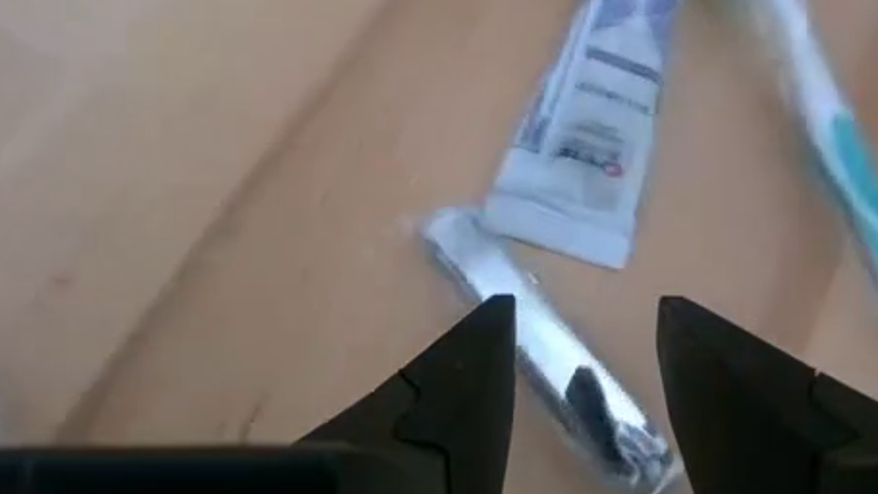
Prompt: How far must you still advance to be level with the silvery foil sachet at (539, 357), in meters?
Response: ~0.023 m

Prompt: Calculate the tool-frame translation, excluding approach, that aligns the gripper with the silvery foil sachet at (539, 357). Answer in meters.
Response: 0.009 m left; 0.021 m down

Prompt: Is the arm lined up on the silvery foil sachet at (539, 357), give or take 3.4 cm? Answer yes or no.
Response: yes

